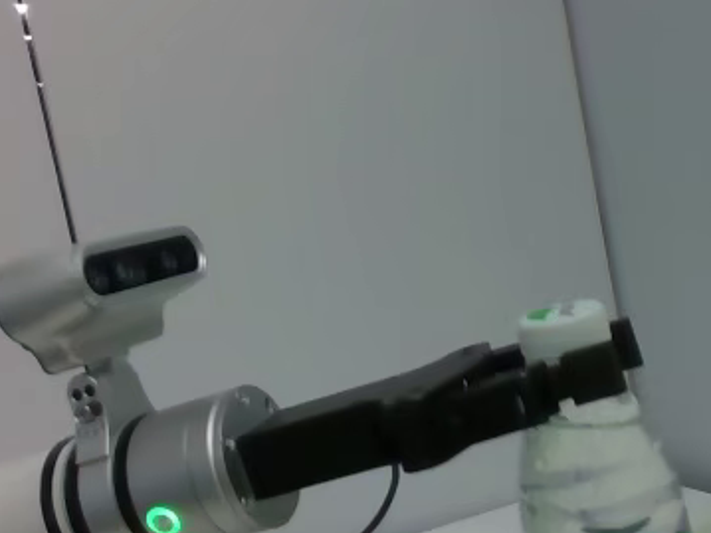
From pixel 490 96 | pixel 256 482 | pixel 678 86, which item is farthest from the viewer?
pixel 490 96

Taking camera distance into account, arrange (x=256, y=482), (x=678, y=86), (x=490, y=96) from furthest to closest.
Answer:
(x=490, y=96), (x=678, y=86), (x=256, y=482)

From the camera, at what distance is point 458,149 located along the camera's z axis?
921 millimetres

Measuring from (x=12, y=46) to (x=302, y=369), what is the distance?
295 mm

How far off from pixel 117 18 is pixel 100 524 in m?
0.446

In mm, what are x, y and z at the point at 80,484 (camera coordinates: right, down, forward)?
(-110, 88, 500)

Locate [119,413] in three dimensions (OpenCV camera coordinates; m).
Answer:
(-0.096, 0.060, 0.507)

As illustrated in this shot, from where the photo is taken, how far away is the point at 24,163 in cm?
82.8

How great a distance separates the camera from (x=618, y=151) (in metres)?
0.916

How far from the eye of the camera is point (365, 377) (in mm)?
907

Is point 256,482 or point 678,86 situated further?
point 678,86

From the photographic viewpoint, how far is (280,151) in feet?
2.888

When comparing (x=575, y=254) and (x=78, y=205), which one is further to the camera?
(x=575, y=254)

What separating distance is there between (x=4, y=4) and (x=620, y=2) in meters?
0.426

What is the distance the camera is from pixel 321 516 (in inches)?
35.53

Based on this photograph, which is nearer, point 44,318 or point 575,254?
point 44,318

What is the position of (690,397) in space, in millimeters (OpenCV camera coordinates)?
(255, 100, 895)

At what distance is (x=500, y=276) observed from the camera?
93.6cm

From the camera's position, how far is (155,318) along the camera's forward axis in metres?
0.519

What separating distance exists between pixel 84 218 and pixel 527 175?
1.101 feet

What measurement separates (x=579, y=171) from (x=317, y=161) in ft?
0.709

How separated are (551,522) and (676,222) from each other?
460 millimetres

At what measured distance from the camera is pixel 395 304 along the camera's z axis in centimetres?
91.1
